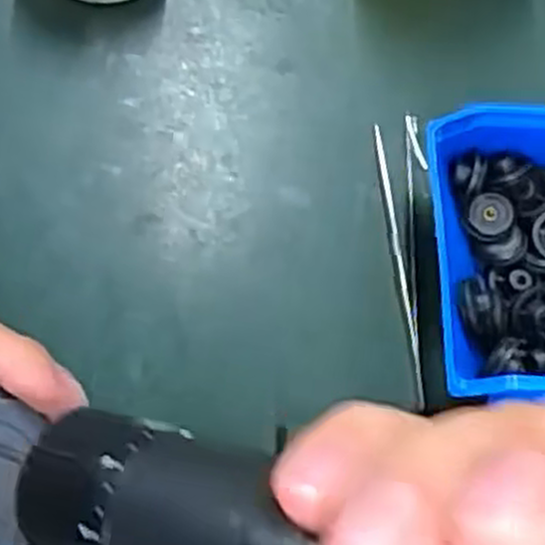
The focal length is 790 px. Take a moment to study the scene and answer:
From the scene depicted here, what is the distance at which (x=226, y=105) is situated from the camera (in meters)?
0.39

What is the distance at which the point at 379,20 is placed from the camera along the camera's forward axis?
0.42 meters

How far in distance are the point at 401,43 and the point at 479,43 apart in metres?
0.04

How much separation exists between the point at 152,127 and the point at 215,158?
0.116 feet

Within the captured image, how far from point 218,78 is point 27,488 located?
260 mm

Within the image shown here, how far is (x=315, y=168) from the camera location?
39.0 cm

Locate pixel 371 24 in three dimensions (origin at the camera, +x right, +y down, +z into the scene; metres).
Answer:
(0.054, -0.135, 0.420)

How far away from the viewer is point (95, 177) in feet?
1.23

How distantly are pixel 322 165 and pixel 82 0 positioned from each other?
0.15 m

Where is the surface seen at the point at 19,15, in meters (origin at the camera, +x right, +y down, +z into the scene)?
(-0.133, -0.134, 0.393)

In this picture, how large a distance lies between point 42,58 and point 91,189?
7.9 centimetres

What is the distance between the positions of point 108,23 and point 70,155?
7.8 centimetres

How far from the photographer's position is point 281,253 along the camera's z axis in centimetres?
37.6

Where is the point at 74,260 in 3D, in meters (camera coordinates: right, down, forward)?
(-0.092, -0.006, 0.365)

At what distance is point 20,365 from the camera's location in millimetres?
227

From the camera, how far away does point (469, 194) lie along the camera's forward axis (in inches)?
14.00

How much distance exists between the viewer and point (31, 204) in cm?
36.6

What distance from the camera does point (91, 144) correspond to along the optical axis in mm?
377
